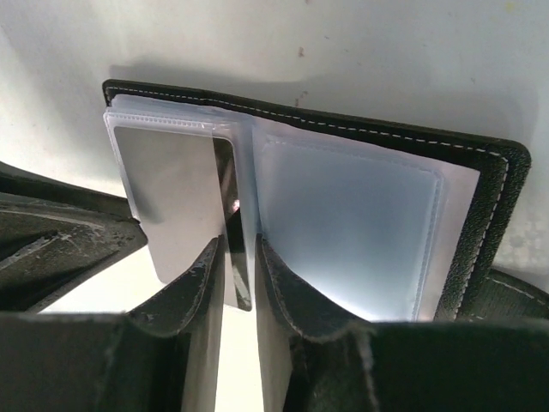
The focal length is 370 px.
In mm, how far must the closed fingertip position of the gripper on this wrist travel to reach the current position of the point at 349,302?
47

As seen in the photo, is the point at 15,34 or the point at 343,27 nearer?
the point at 343,27

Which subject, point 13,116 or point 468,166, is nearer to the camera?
point 468,166

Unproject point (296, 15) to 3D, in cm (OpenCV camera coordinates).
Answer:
(0.6, -5.5, 10.8)

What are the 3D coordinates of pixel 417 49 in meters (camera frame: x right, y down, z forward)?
(0.036, -0.040, 0.097)

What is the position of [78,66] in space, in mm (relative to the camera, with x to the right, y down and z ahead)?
(-97, -69, 175)

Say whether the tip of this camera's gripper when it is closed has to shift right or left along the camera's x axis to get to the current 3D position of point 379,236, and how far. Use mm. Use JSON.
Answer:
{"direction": "right", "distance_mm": 48}

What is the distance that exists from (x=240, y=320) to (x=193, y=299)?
12.6cm

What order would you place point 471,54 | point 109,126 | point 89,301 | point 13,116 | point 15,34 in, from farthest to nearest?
1. point 89,301
2. point 13,116
3. point 15,34
4. point 109,126
5. point 471,54

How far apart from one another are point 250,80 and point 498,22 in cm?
7.1

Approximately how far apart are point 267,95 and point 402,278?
7.5 cm

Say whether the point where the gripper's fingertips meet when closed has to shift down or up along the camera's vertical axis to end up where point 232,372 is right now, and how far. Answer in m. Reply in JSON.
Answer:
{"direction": "down", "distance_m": 0.092}

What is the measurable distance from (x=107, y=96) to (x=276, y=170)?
3.81 inches

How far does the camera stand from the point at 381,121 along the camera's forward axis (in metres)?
0.109

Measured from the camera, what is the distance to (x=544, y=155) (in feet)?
0.307

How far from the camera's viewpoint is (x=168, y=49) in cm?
13.9

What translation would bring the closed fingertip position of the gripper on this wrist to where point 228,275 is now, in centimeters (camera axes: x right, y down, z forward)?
(-0.6, 1.4, 1.4)

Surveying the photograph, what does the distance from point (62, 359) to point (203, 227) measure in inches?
4.99

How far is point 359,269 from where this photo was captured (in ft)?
0.424

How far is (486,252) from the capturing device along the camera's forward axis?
0.353ft

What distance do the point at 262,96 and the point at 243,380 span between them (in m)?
0.187

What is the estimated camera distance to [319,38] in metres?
0.108

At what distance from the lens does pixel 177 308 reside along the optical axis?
0.079m

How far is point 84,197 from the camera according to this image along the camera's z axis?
6.49 inches

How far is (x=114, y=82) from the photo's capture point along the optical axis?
161 millimetres

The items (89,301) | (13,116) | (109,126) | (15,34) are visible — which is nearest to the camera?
(109,126)

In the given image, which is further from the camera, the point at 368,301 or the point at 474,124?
the point at 368,301
